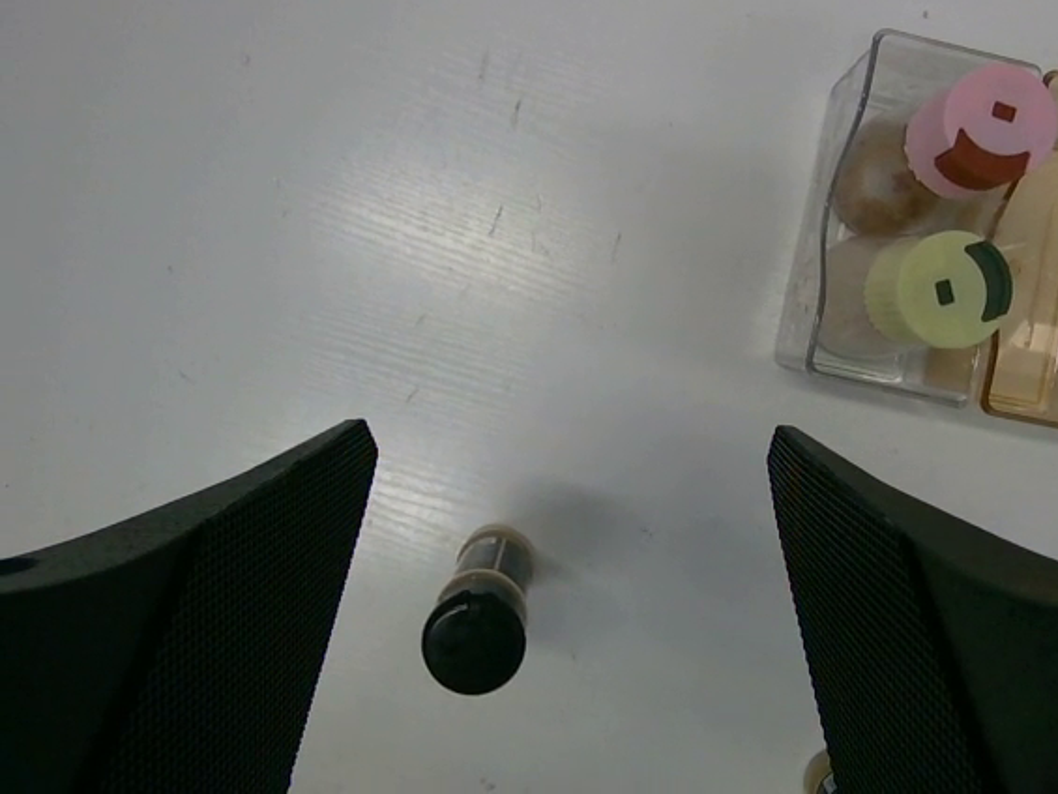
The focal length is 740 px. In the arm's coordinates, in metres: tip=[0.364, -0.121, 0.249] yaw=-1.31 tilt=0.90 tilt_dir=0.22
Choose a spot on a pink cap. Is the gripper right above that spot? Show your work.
Pink cap: pixel (987, 130)
Where the gripper would land: (566, 391)
Offset right in the picture ≈ 0.162 m
Offset up in the picture ≈ 0.107 m
Picture right, in the arm's axes = (cos(yaw), sin(yaw)) = (cos(-1.31), sin(-1.31)) = (0.258, -0.966)
Picture up, in the arm's axes = (-sin(yaw), cos(yaw)) = (0.966, 0.258)
Move = offset right * picture right + offset up * picture up = 0.162 * (0.258, -0.966) + 0.107 * (0.966, 0.258) = (0.145, -0.129) m
Goal = tip + move = (0.364, -0.121) + (0.145, -0.129) = (0.509, -0.250) m
Length of the move = sqrt(0.145^2 + (-0.129)^2) = 0.194 m
Lined up (within 0.02 m)? 0.194 >= 0.02, so no
